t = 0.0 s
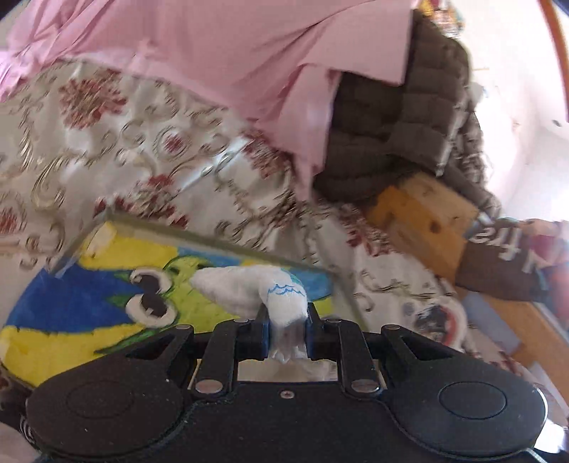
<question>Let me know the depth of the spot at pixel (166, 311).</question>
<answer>0.256 m</answer>
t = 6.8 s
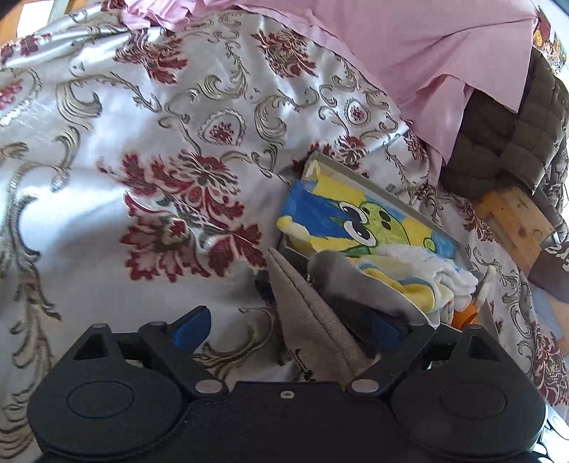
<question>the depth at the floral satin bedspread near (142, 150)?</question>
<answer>0.219 m</answer>
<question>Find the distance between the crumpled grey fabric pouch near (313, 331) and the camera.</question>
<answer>0.136 m</answer>
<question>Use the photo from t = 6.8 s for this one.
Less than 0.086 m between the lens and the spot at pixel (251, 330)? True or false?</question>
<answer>False</answer>
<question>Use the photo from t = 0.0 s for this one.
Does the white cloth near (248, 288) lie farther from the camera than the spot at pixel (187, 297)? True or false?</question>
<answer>False</answer>
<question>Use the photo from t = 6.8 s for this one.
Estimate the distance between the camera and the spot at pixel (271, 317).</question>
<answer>0.190 m</answer>
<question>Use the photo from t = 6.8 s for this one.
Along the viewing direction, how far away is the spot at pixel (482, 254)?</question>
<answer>0.453 m</answer>
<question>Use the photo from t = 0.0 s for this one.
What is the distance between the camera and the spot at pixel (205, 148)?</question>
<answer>0.413 m</answer>
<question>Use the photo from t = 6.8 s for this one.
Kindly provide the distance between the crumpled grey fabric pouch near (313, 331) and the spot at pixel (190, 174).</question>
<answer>0.187 m</answer>
